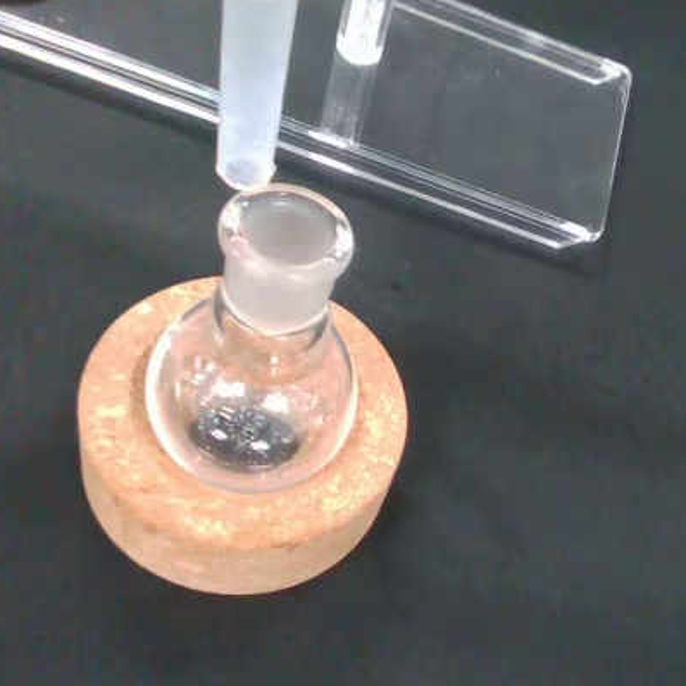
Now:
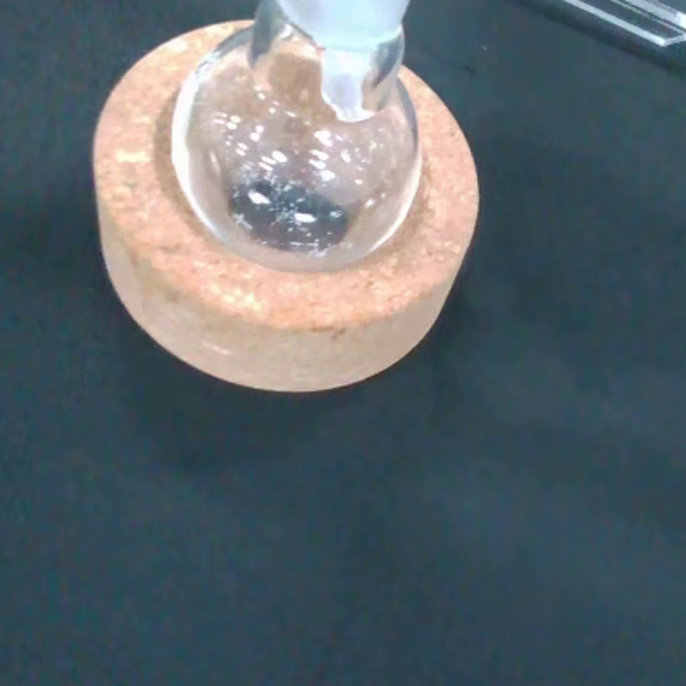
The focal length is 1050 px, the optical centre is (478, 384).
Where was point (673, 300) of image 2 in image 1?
[579, 475]
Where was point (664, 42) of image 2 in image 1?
[558, 245]
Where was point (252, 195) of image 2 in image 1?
[215, 433]
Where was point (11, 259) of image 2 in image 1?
[3, 498]
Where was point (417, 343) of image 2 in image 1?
[362, 538]
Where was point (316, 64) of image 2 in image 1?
[264, 335]
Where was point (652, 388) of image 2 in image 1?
[567, 556]
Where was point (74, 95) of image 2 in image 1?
[51, 344]
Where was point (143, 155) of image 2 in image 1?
[121, 409]
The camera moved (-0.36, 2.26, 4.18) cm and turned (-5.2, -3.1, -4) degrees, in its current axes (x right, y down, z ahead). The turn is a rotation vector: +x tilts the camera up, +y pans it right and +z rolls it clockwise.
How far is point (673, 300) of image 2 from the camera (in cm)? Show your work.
In image 1: (579, 475)
Lens distortion: small
Without the rotation = (579, 475) rotated by (5.2, 3.1, 4) degrees = (633, 389)
Parallax in y = 389 - 300 = 89 px
Pixels from centre = 389 - 384 = 5 px
Depth = (focal length × move down - pixels from centre × move ahead) / parallax = (1050 × 2.26 - 5 × 4.18) / 89 = (2373 - 20.9) / 89 = 2352.1 / 89 = 26.4 cm
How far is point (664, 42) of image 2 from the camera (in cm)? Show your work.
In image 1: (558, 245)
Lens distortion: small
Without the rotation = (558, 245) rotated by (5.2, 3.1, 4) degrees = (630, 154)
Parallax in y = 154 - 42 = 112 px
Pixels from centre = 154 - 384 = -230 px
Depth = (focal length × move down - pixels from centre × move ahead) / parallax = (1050 × 2.26 - (-230) × 4.18) / 112 = (2373 - (-961.4)) / 112 = 3334.4 / 112 = 29.8 cm
